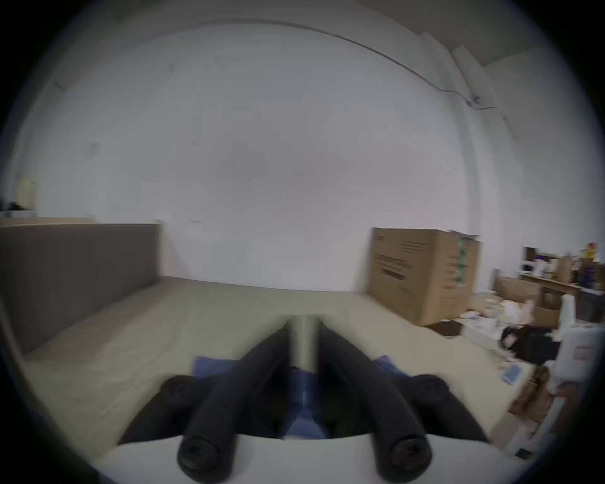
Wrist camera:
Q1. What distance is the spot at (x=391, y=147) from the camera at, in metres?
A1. It's about 1.327 m away.

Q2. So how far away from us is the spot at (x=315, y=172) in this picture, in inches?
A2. The depth is 47.3 in.

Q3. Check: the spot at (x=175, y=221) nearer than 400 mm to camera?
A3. No.

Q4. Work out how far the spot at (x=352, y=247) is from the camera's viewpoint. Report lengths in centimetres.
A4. Around 128.5 cm.

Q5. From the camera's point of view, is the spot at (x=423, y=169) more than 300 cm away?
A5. No.

